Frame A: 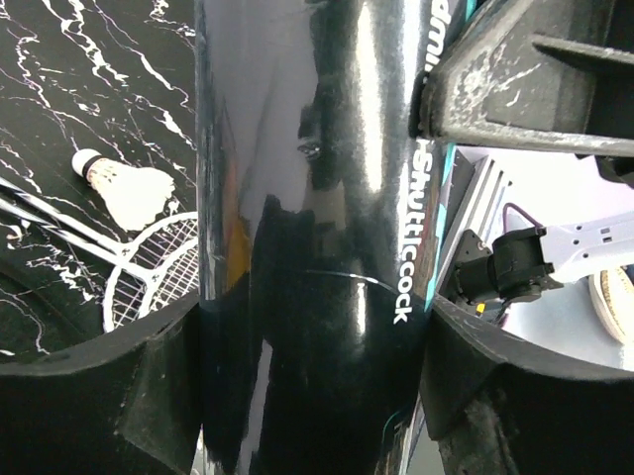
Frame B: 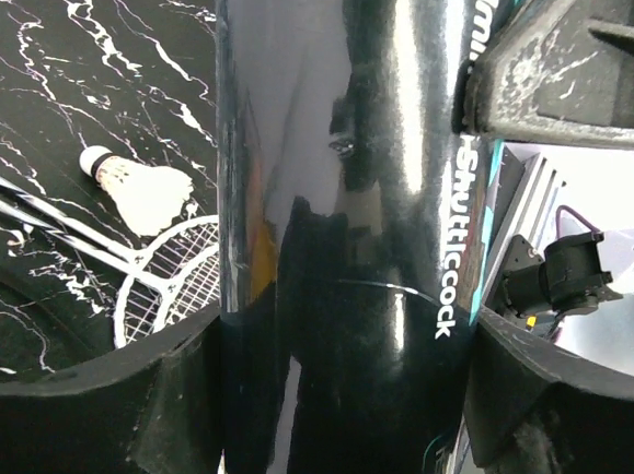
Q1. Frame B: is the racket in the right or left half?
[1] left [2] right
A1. 1

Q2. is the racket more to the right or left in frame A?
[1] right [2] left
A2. 2

